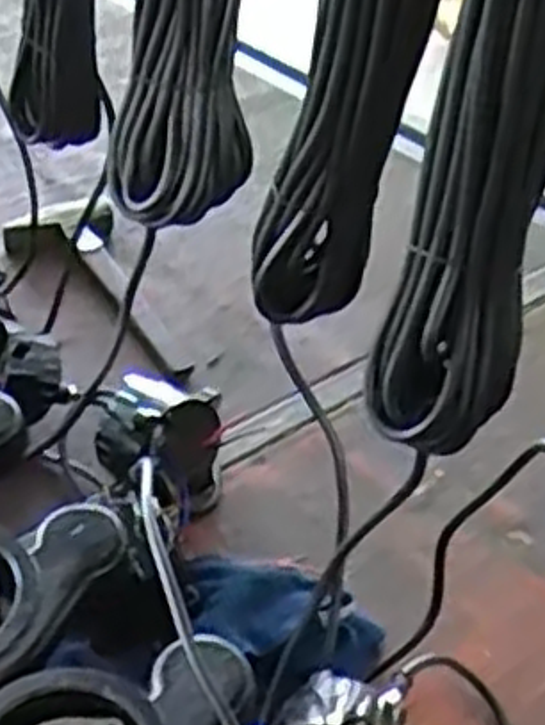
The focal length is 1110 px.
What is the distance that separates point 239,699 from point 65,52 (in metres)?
0.43

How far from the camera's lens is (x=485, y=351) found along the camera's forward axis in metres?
0.53

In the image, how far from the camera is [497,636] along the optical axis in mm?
861

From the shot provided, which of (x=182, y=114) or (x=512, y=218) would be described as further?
(x=182, y=114)

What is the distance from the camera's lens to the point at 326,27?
527mm

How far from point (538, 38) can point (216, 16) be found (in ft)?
0.78

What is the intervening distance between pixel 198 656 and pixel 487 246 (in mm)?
267

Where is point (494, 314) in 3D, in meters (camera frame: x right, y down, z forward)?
(0.102, -0.023, 0.525)

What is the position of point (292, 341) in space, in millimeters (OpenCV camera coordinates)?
(20, -22, 1142)

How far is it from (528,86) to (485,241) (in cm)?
7.4

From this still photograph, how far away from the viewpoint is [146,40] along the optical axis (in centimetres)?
63.8

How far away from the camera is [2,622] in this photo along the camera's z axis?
60.3cm

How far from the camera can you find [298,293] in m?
0.64

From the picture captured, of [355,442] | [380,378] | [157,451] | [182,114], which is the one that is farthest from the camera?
[355,442]

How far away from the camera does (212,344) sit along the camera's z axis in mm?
1103

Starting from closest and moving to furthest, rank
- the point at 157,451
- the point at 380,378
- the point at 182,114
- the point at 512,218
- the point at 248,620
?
1. the point at 512,218
2. the point at 380,378
3. the point at 182,114
4. the point at 248,620
5. the point at 157,451

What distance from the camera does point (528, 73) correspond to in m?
0.46

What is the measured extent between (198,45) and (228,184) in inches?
3.57

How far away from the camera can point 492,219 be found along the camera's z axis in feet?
1.63

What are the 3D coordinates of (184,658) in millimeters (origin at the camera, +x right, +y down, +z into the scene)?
(-48, 157, 601)

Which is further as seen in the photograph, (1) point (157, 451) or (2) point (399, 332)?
(1) point (157, 451)
